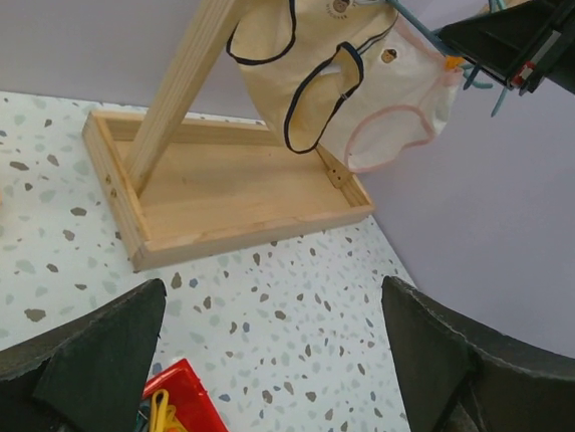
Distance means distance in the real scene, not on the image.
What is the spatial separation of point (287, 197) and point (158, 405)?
1.581ft

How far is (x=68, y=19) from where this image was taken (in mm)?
522

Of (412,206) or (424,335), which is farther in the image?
(412,206)

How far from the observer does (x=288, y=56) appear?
0.486 metres

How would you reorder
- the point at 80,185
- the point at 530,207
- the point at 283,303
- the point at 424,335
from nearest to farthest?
1. the point at 424,335
2. the point at 80,185
3. the point at 283,303
4. the point at 530,207

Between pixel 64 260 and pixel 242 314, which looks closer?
pixel 64 260

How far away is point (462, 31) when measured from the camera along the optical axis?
0.365m

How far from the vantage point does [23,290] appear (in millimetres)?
429

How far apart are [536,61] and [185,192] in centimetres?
50.2

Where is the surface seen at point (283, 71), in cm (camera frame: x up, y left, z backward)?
(18.3, 0.5, -49.8)

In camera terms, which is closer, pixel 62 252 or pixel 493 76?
pixel 493 76

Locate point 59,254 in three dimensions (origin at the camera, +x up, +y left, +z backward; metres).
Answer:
(-0.047, 0.275, -0.473)

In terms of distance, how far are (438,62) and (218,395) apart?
512mm

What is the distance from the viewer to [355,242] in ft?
2.851

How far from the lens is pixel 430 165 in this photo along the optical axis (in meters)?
0.874

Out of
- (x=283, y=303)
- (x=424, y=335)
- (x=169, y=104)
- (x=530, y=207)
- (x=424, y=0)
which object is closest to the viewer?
(x=424, y=335)

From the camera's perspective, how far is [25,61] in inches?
21.28

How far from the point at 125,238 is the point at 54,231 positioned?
0.083 metres

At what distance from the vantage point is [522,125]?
0.742m

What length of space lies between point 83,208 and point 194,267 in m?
0.169

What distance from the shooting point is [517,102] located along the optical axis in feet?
2.450

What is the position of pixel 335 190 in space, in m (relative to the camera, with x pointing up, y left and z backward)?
(0.061, -0.115, -0.932)

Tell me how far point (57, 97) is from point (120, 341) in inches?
24.47
